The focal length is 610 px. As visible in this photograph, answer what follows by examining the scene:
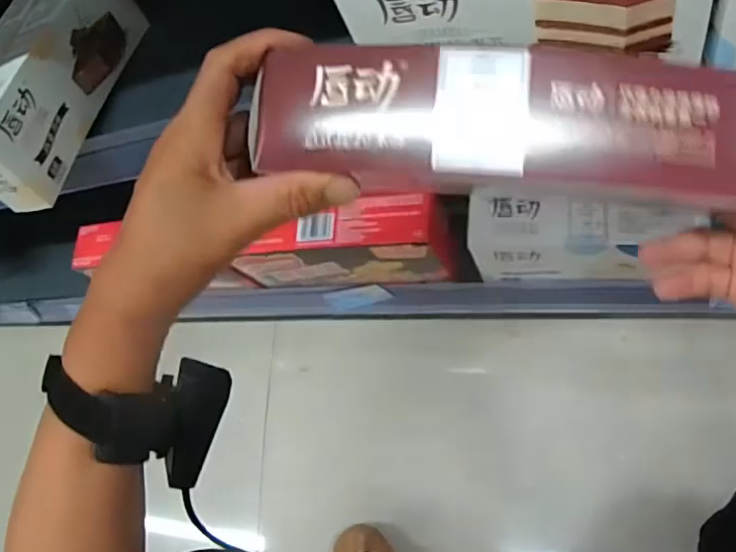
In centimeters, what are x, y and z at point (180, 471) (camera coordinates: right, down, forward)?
(-11.0, 10.7, 32.5)

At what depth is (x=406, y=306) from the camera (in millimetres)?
704

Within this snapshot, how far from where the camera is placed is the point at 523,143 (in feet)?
0.812

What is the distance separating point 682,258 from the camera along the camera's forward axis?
307 millimetres

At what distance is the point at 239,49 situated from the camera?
0.273 m

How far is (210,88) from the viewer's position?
27.4cm

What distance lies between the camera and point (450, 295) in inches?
26.89

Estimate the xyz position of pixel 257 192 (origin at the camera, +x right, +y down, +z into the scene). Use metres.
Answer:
(-0.052, -0.039, 0.278)

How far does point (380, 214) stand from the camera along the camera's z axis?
585mm

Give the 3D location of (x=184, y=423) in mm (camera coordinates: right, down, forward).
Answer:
(-101, 76, 311)

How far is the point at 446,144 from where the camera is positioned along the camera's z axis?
0.257m

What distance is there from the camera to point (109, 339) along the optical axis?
0.271 metres
